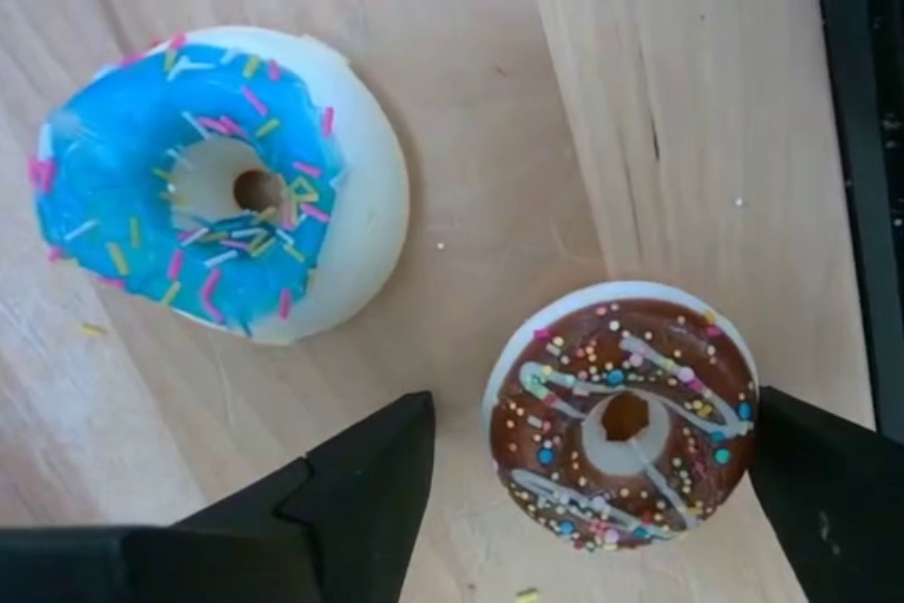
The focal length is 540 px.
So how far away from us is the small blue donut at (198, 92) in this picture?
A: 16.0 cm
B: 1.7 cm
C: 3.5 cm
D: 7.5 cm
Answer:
D
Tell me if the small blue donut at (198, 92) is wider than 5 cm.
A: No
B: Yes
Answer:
A
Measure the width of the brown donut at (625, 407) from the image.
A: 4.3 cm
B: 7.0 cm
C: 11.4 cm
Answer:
A
